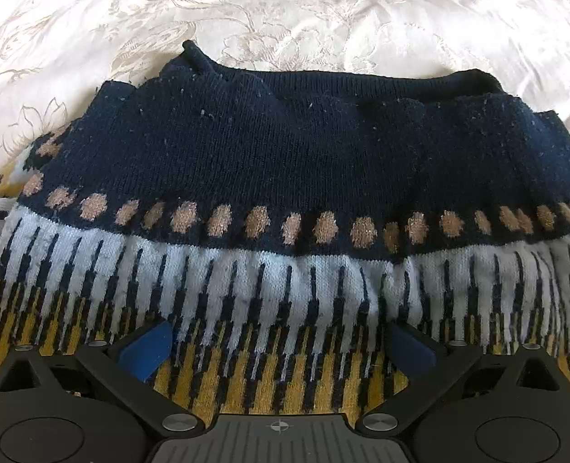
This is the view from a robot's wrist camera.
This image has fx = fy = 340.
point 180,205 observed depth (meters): 0.124
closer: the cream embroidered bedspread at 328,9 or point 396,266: point 396,266
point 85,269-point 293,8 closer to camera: point 85,269
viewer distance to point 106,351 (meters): 0.085
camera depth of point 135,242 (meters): 0.118
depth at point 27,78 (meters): 0.173
